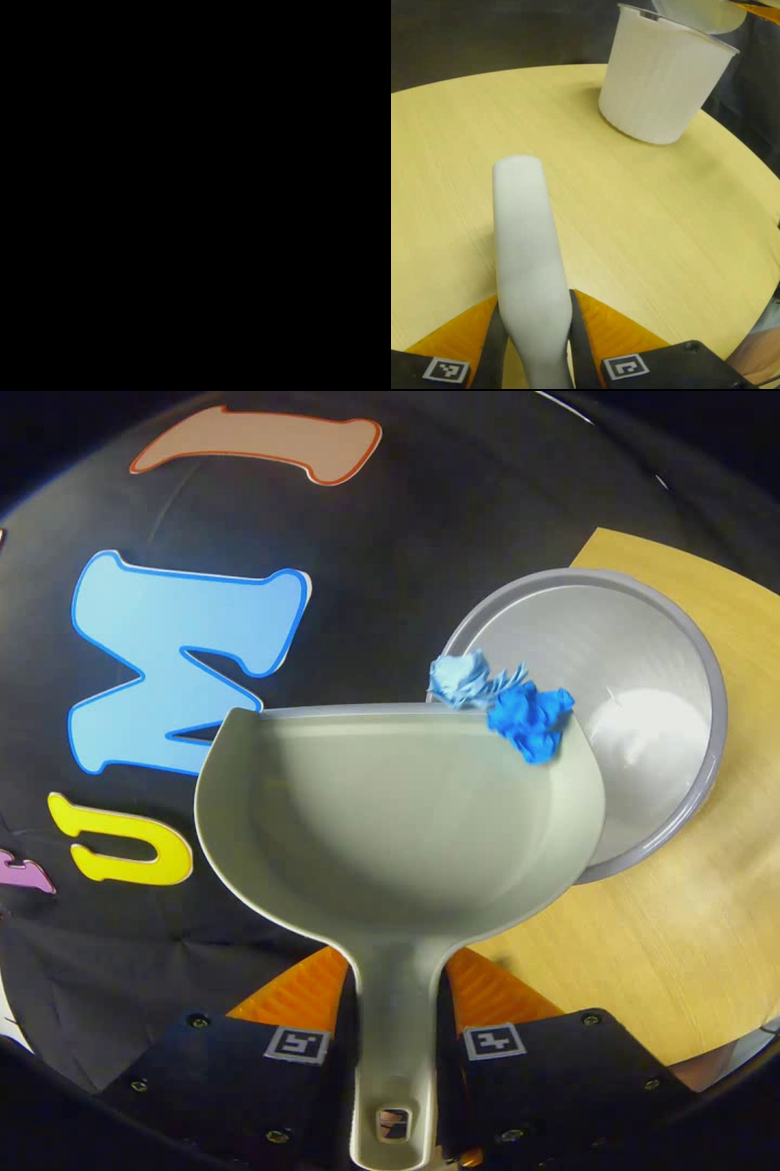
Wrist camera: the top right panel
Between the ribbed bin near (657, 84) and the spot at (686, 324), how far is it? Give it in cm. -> My estimate is 39.0 cm.
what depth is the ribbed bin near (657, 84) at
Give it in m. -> Close to 0.345 m.
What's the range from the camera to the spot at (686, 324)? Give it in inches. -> Around 10.1 in.
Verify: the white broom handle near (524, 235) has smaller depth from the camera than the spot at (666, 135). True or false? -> true
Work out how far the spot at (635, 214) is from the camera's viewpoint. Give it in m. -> About 0.342 m from the camera.
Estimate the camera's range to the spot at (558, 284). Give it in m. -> Estimated at 0.122 m.
